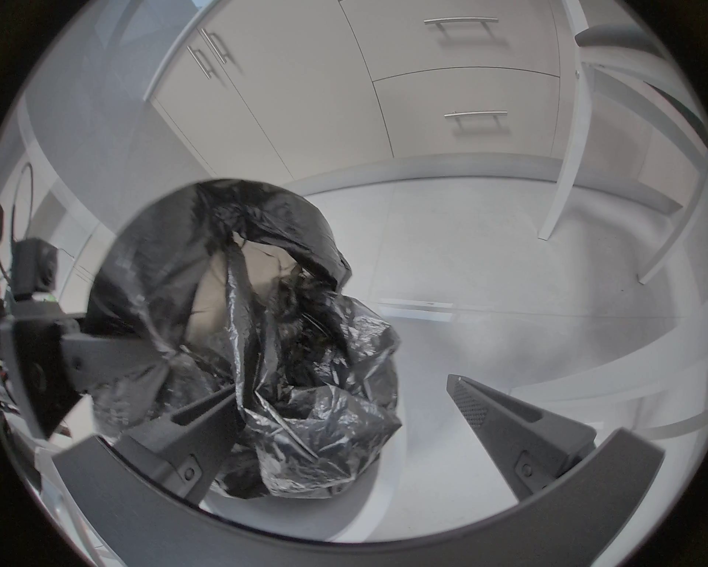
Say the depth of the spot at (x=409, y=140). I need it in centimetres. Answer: ~43.2 cm.
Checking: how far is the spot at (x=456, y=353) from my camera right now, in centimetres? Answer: ~30.1 cm.
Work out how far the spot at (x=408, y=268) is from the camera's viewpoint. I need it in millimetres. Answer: ~424 mm.
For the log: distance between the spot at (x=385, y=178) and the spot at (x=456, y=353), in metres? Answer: ~0.588 m.
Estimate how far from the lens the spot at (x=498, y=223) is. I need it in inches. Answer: ~15.6 in.
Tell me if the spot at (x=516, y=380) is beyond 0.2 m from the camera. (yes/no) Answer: Yes.
